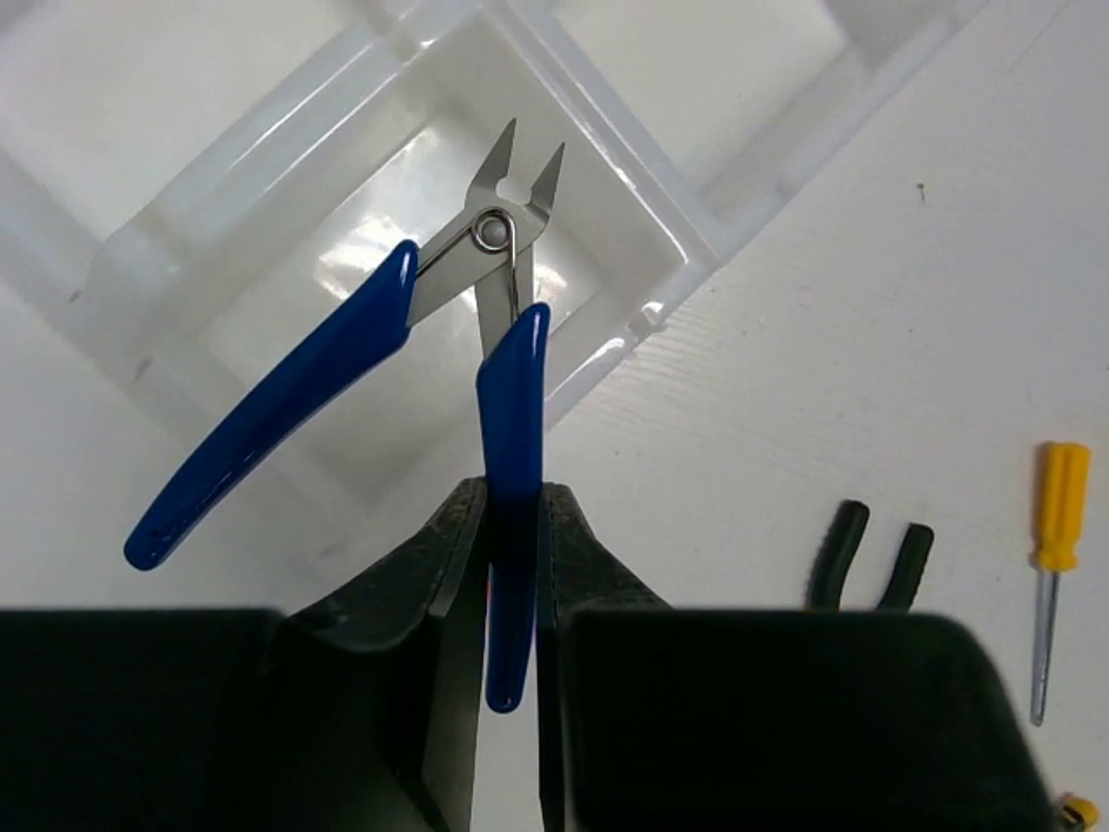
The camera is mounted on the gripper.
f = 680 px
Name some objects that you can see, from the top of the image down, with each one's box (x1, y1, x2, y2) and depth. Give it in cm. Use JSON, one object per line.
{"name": "clear plastic tray", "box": [0, 0, 981, 575], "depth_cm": 19.5}
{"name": "yellow screwdriver", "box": [1031, 444, 1092, 726], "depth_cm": 34.5}
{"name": "black handled pliers", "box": [807, 501, 934, 612], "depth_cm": 33.0}

